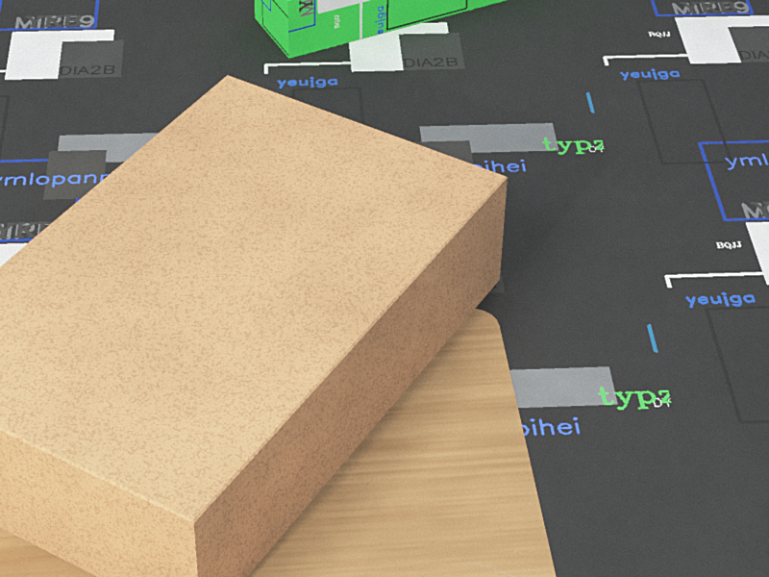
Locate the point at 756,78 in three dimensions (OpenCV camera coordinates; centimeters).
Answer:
(19.2, -10.8, 93.3)

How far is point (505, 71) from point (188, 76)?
0.162m

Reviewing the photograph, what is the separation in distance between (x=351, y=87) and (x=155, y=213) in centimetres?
20.3

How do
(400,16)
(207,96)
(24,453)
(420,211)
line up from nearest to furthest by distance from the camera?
(24,453)
(420,211)
(207,96)
(400,16)

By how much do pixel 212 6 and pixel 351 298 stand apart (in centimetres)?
32.1

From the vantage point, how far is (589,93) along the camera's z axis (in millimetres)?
920

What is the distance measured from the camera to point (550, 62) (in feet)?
3.089

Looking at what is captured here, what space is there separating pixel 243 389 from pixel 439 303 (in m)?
0.117

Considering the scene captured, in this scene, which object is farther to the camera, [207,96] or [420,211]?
[207,96]

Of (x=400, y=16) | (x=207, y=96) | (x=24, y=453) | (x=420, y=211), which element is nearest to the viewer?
(x=24, y=453)

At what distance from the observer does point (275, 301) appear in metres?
0.706

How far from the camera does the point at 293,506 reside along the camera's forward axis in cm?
69.1

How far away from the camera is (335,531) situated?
0.695 meters

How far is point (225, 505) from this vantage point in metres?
0.637

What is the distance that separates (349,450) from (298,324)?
6.0 centimetres

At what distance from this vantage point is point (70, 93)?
91.3 centimetres

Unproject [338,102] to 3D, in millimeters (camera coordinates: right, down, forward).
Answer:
(-23, -93, 911)

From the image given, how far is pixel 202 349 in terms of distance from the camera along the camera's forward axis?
0.684 m

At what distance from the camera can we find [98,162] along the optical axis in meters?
0.870

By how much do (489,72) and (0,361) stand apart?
1.153 feet

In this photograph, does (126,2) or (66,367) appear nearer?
(66,367)

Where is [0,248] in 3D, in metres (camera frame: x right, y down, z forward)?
(-0.174, -0.018, 0.820)
